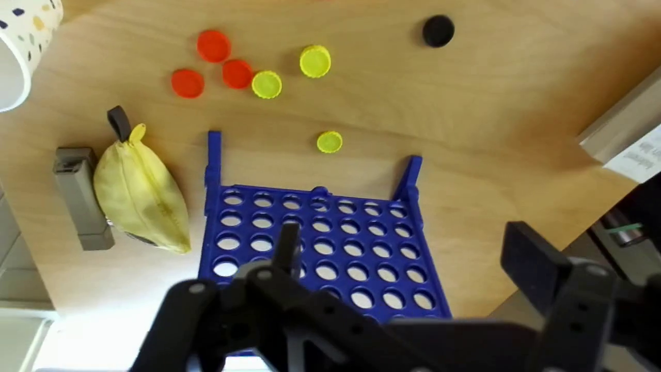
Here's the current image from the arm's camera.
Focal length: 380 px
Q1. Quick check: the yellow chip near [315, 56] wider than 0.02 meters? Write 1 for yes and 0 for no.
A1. 1

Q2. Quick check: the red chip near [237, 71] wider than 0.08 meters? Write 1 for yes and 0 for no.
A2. 0

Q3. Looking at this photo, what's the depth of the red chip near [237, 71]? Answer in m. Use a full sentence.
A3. The estimated depth of the red chip near [237, 71] from the camera is 0.401 meters.

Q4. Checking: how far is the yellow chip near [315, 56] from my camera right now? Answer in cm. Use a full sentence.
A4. The camera is separated from the yellow chip near [315, 56] by 39.3 centimeters.

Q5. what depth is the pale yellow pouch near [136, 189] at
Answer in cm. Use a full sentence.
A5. The camera sees the pale yellow pouch near [136, 189] at a depth of 45.1 centimeters.

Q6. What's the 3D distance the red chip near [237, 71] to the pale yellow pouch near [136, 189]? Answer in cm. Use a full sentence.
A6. In the real scene, the red chip near [237, 71] and the pale yellow pouch near [136, 189] are separated by 18.9 centimeters, point to point.

